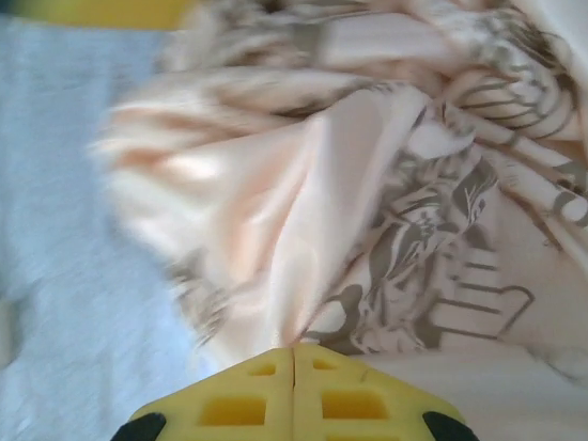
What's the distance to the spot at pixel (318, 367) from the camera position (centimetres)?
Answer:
approx. 8.2 centimetres
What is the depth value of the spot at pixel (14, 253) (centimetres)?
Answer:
approx. 27.1 centimetres
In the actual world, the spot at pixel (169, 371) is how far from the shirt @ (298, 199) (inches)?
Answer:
approx. 6.1 inches
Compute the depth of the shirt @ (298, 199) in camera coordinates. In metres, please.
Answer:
approx. 0.106 metres
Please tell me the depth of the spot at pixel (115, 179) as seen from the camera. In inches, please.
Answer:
approx. 5.3 inches
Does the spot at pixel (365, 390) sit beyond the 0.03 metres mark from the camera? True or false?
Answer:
true
